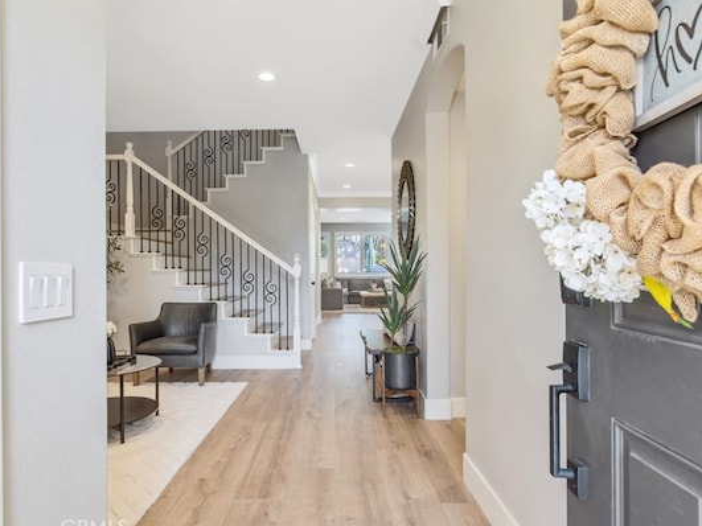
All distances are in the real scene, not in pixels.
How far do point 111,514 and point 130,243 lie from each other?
3.73 metres

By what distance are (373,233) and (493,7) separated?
1253cm

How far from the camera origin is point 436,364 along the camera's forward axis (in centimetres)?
332

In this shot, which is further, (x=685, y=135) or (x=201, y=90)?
(x=201, y=90)

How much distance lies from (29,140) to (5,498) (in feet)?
2.36

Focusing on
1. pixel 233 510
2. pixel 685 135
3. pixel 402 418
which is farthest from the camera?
pixel 402 418

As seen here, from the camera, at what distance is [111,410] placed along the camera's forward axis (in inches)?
113

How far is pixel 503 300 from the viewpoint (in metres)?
1.86

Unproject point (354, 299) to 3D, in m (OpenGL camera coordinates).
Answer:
(0.09, -1.16, -13.24)

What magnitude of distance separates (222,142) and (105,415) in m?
6.17

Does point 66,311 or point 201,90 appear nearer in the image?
point 66,311

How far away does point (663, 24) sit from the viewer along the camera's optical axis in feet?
2.40

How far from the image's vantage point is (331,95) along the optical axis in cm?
387

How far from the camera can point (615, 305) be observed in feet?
2.75

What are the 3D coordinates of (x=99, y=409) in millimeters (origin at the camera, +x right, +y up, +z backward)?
(-696, -403, -1096)

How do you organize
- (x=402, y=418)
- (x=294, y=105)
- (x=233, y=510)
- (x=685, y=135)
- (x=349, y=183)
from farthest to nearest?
(x=349, y=183) → (x=294, y=105) → (x=402, y=418) → (x=233, y=510) → (x=685, y=135)

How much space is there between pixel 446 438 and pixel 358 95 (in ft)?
9.92

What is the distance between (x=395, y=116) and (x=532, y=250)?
327 centimetres

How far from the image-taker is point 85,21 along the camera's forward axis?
101 centimetres

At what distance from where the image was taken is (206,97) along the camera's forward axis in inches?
151

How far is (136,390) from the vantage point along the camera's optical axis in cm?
404

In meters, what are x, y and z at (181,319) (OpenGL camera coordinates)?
(-1.96, -0.65, -4.62)

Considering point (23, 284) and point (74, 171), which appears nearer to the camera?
point (23, 284)
